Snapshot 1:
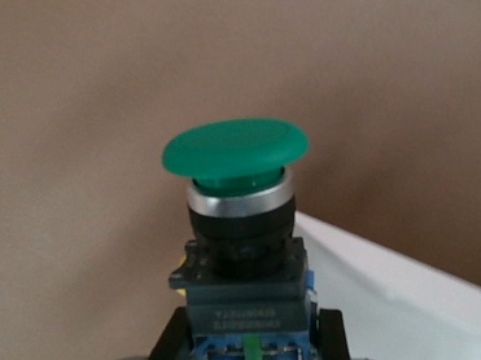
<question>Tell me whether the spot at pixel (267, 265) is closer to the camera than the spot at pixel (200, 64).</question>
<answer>yep</answer>
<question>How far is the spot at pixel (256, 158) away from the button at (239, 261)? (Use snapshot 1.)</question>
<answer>29 millimeters</answer>
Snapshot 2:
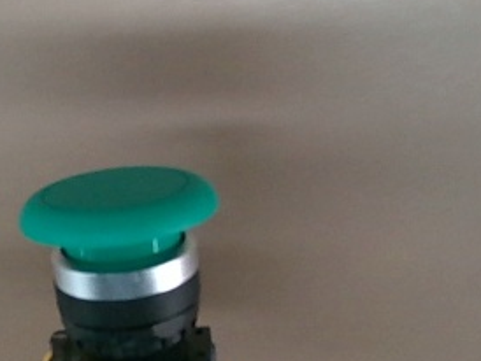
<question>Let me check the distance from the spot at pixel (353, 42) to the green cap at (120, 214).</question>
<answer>182 millimeters</answer>
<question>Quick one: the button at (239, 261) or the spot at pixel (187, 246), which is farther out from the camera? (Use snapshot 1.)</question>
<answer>the spot at pixel (187, 246)</answer>
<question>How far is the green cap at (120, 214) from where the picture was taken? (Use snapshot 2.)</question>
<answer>124 millimeters</answer>
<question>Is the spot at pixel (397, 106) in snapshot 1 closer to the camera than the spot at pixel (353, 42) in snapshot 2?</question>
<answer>nope</answer>
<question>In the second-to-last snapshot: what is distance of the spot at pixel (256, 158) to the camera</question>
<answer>125 millimeters</answer>
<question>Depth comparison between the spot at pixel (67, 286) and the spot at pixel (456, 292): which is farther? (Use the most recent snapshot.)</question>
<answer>the spot at pixel (456, 292)</answer>
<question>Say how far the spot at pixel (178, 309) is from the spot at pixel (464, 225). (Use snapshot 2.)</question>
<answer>202 millimeters</answer>
